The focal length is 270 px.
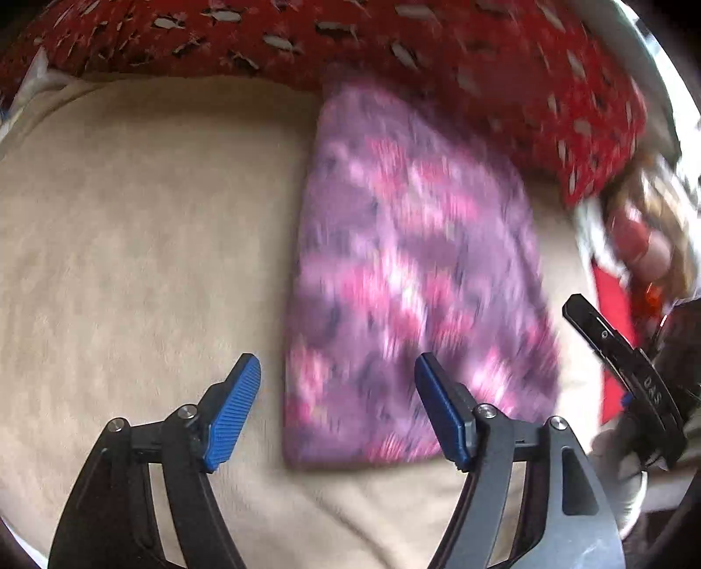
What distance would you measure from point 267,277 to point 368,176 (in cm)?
8.3

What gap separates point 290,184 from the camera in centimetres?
18.6

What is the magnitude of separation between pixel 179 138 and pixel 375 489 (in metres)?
0.31

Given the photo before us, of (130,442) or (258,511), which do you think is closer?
(130,442)

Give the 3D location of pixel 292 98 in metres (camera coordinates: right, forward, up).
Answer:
(-0.053, 0.243, 0.211)

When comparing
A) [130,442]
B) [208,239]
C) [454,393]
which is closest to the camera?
[130,442]

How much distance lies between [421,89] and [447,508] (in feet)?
1.36

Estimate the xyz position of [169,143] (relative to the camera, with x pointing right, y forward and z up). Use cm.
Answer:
(-14.7, 17.4, 12.6)

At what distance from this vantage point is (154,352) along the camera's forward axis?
4.64 inches

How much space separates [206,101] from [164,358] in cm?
25.3

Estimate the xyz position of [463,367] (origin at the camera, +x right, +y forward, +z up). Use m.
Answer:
(0.066, 0.130, -0.042)

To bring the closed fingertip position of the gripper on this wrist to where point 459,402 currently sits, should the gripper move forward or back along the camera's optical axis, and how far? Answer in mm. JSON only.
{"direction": "back", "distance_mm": 52}

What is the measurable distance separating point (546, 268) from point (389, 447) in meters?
0.29

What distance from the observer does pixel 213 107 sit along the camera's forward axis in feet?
0.67

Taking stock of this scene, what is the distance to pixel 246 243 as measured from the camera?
157 millimetres

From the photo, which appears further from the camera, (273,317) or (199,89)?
(199,89)

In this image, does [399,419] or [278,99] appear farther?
[278,99]

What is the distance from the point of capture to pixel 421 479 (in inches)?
5.77

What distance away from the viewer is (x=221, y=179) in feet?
0.55

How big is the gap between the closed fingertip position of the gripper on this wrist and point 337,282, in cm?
3.9

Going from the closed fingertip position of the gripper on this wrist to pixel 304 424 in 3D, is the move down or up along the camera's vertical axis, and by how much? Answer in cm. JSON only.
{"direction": "down", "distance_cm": 2.4}

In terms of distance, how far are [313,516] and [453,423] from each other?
11.5 cm

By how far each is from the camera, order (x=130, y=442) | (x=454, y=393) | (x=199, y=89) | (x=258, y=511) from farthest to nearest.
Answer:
(x=199, y=89) → (x=258, y=511) → (x=454, y=393) → (x=130, y=442)

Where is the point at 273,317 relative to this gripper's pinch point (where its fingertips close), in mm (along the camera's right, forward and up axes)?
(-37, 17, 19)

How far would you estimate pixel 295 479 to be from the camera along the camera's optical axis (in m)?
0.12

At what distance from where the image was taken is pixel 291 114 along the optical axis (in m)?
0.23

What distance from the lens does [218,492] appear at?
105mm
